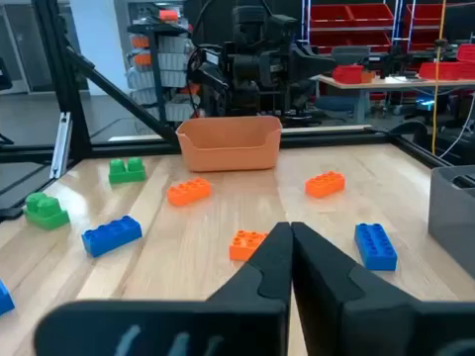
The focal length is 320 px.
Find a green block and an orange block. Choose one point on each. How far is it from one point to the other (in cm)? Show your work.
Green block: at (46, 216), depth ≈ 44.1 cm
Orange block: at (326, 183), depth ≈ 51.5 cm
Difference across the image ≈ 40.4 cm
Depth difference = 51.5 - 44.1 = 7.4 cm
Distance = √(difference across the image² + depth difference²) = √(40.4² + 7.4²) = 41.1 cm
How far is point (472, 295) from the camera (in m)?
0.308
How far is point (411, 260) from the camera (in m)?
0.360
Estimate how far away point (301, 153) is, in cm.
71.6
